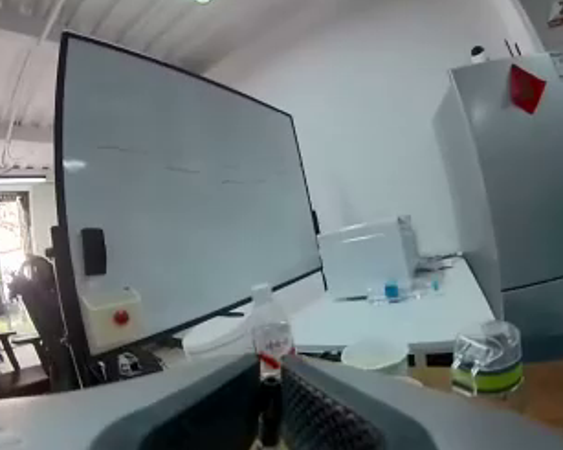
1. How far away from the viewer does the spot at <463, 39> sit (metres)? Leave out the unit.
1.32
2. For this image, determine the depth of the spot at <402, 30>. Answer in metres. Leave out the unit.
1.52
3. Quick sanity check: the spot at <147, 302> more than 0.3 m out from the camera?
Yes
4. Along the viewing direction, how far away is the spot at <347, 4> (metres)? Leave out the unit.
1.72
